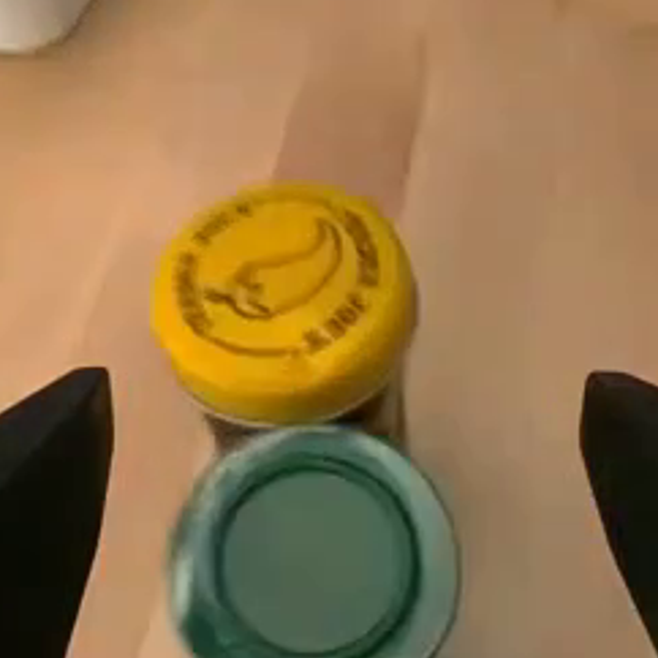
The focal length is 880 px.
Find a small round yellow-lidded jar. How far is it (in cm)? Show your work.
Pixel: (281, 300)
Edges: (150, 305), (414, 305)
Span in the image = 414 - 150 = 264 px
Physical span ≈ 4.8 cm
Depth = focal length × physical span / span in the image = 880 × 4.8 / 264 = 16.0 cm
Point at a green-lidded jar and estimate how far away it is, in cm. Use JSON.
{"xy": [314, 558], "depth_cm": 13.2}
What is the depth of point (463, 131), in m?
0.32
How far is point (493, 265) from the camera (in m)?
0.28
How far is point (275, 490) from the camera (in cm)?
13.9
